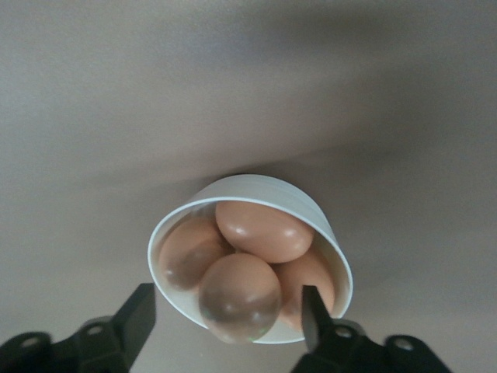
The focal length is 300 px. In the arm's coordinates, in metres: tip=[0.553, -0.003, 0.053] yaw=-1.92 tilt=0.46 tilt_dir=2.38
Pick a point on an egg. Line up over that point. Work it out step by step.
Egg: pixel (239, 298)
Going straight down, the gripper lands at: (230, 297)
Offset right in the picture: about 0.008 m
Offset up in the picture: about 0.016 m
Picture right, in the arm's axes = (cos(yaw), sin(yaw)) = (cos(-1.92), sin(-1.92)) = (-0.342, -0.940)
Picture up, in the arm's axes = (-sin(yaw), cos(yaw)) = (0.940, -0.342)
Move = offset right * picture right + offset up * picture up = 0.008 * (-0.342, -0.940) + 0.016 * (0.940, -0.342) = (0.012, -0.013) m
Target = tip + move = (0.553, -0.003) + (0.012, -0.013) = (0.565, -0.016) m
Distance to move = sqrt(0.012^2 + (-0.013)^2) = 0.018 m
Already lined up (within 0.02 m)? 0.018 < 0.02, so yes
